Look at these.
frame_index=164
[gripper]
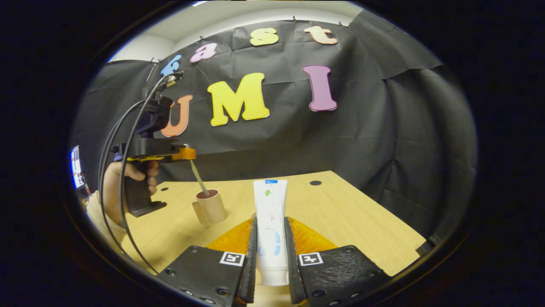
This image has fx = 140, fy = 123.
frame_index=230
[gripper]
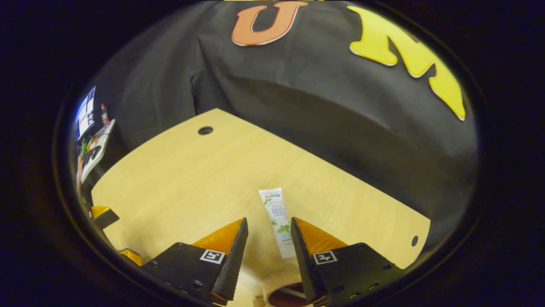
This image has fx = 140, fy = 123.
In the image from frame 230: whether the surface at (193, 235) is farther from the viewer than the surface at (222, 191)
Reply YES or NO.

NO

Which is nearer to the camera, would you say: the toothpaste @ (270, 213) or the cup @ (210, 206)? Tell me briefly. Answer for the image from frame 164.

Should be the toothpaste.

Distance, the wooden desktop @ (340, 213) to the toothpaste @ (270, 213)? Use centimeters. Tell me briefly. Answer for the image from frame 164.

That's roughly 29.7 cm.

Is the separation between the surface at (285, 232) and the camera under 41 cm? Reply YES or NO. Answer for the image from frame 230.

YES

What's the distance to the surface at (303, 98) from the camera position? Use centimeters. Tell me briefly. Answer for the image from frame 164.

It's about 62.5 cm away.

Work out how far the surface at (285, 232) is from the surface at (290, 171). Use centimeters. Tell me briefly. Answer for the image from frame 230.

Estimated: 16.6 cm.

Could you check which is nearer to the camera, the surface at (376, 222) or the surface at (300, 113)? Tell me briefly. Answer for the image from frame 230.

The surface at (376, 222) sits closer.

